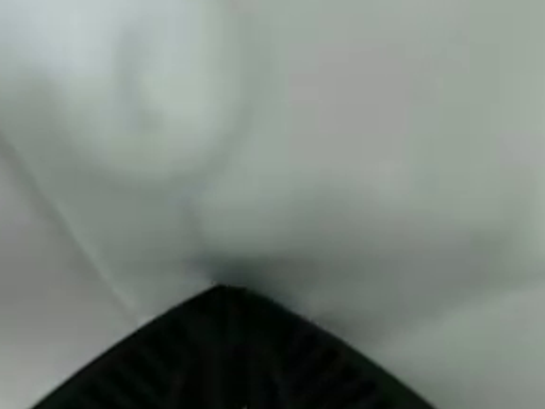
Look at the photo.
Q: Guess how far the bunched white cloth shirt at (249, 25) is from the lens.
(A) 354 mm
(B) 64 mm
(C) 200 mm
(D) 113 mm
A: D
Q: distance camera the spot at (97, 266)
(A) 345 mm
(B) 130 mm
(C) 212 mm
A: B
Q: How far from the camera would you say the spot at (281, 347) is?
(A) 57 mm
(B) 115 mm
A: B
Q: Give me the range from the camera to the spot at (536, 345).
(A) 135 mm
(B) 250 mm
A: A
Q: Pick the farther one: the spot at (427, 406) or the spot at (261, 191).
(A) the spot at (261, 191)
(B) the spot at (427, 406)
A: A
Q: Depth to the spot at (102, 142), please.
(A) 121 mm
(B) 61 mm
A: A
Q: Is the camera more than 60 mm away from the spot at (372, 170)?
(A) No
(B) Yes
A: B
